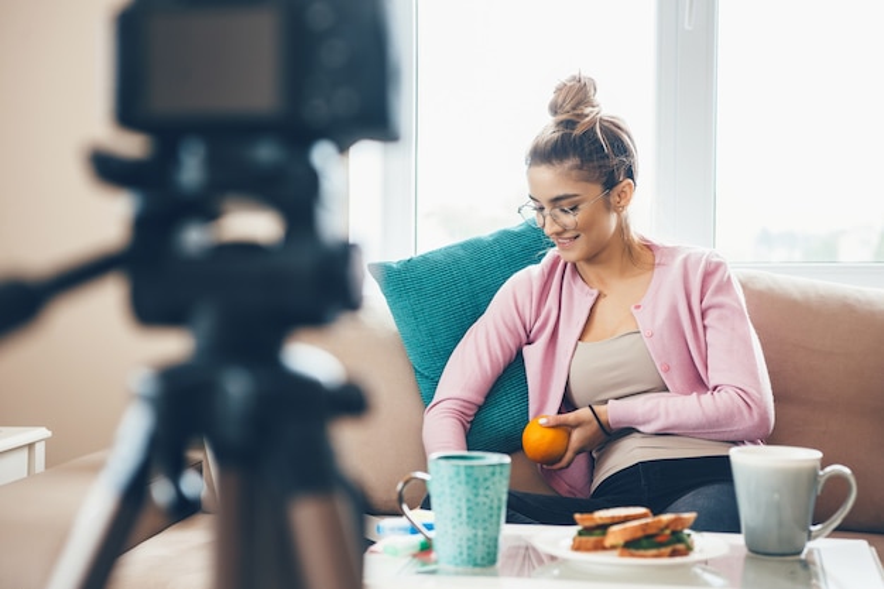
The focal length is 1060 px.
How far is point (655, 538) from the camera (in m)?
1.158
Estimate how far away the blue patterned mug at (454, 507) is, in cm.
114.7
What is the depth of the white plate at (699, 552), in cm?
118.0
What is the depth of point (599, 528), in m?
1.196
